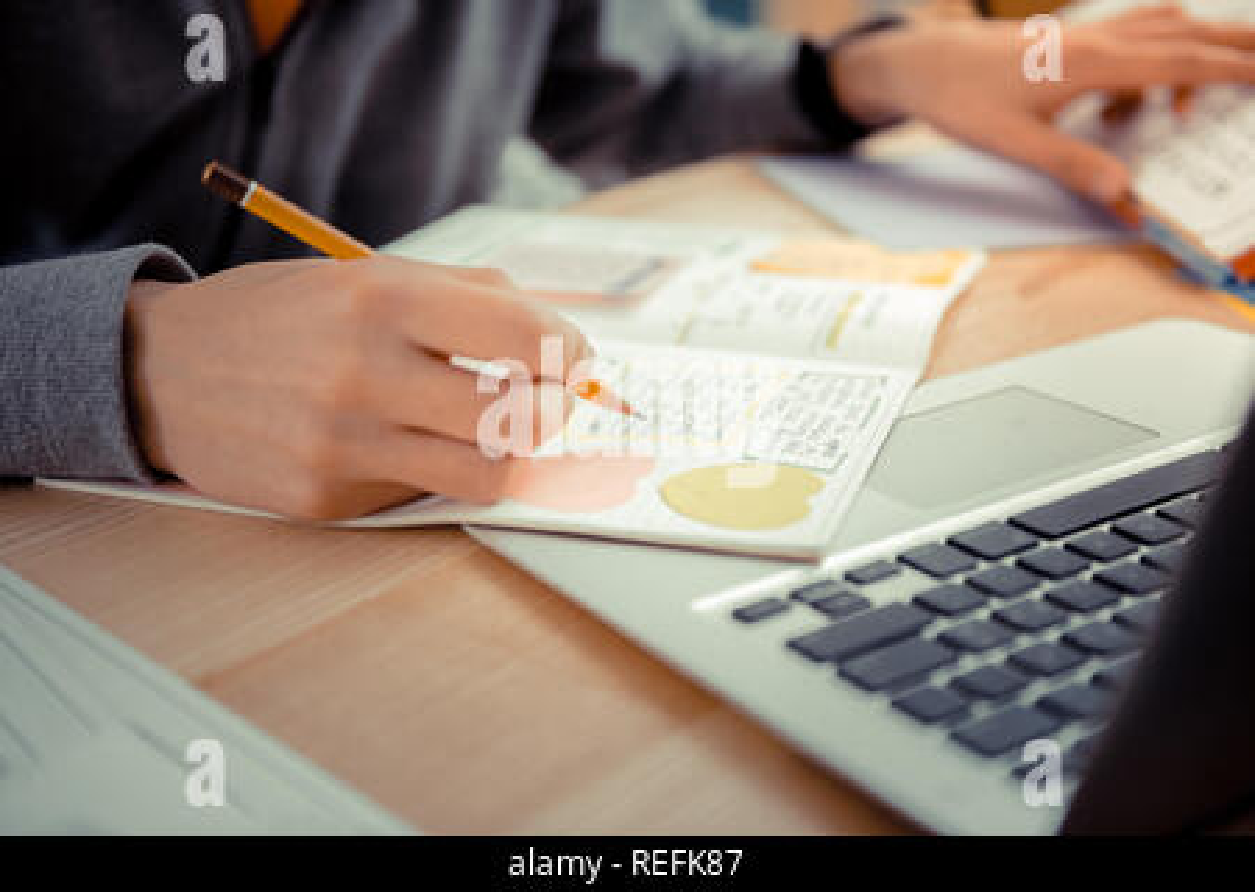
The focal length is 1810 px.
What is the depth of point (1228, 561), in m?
0.388
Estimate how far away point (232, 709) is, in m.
0.476
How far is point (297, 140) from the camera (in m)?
0.814
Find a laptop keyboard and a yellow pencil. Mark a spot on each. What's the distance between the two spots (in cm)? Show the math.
Laptop keyboard: at (1010, 617), depth ≈ 46.6 cm
Yellow pencil: at (347, 252), depth ≈ 59.0 cm
Difference across the image ≈ 21.9 cm
Depth difference = 59.0 − 46.6 = 12.4 cm
Total distance = √(difference across the image² + depth difference²) = √(21.9² + 12.4²) = 25.2 cm
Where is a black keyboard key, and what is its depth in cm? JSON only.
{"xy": [1122, 497], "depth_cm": 52.1}
